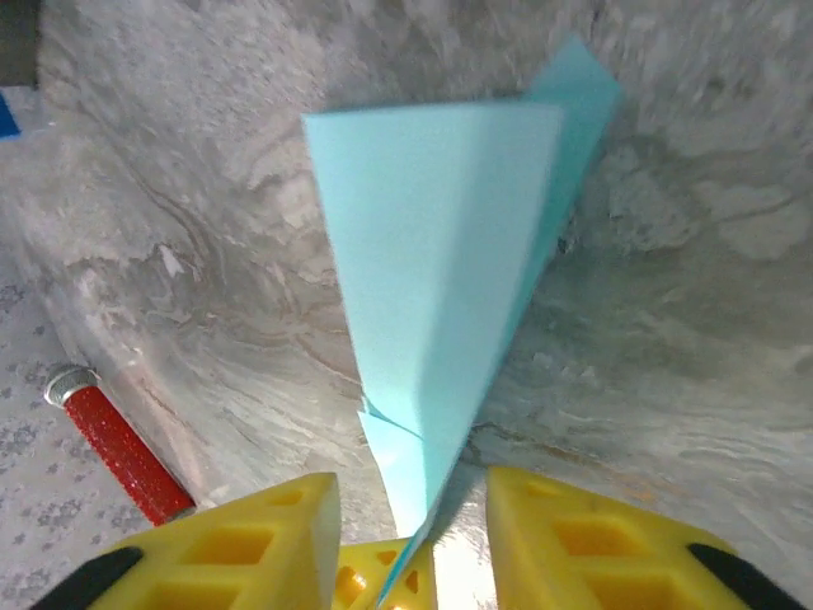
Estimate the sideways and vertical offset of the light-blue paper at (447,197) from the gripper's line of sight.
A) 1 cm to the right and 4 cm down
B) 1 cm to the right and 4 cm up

B

